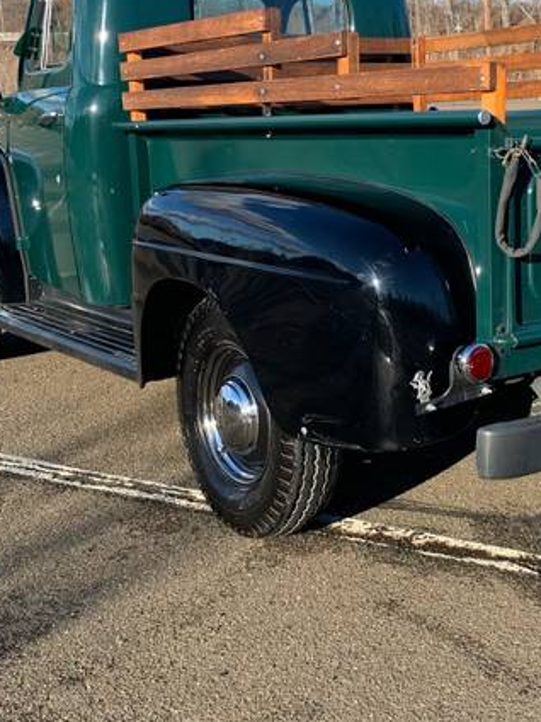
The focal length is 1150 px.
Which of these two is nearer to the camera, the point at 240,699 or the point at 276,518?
the point at 240,699

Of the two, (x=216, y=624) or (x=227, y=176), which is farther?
(x=227, y=176)

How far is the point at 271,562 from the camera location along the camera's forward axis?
399 centimetres

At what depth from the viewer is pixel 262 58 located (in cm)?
403

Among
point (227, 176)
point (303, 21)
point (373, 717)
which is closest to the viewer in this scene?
point (373, 717)

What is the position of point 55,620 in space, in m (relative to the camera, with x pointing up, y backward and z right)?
(-0.79, -3.65, -0.65)

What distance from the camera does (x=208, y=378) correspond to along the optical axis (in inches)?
167

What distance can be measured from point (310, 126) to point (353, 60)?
0.94 feet

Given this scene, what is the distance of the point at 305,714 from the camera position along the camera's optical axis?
305 centimetres

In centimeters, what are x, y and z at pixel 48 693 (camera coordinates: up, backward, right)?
(-89, -324, -59)

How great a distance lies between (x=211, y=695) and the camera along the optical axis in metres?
3.17

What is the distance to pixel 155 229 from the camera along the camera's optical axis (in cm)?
423

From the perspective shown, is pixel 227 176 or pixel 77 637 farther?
pixel 227 176

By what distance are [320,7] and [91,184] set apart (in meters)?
1.52

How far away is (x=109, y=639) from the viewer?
3.51 metres

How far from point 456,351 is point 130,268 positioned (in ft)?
6.83

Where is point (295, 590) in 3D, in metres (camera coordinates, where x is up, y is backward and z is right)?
(-0.73, -3.76, 0.08)

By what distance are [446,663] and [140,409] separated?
9.46 feet

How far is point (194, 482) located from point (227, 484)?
23.2 inches

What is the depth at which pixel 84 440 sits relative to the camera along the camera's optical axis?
213 inches

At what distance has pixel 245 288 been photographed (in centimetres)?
368

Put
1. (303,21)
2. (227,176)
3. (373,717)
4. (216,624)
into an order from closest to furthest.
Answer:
(373,717), (216,624), (227,176), (303,21)

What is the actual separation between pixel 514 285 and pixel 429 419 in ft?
1.54
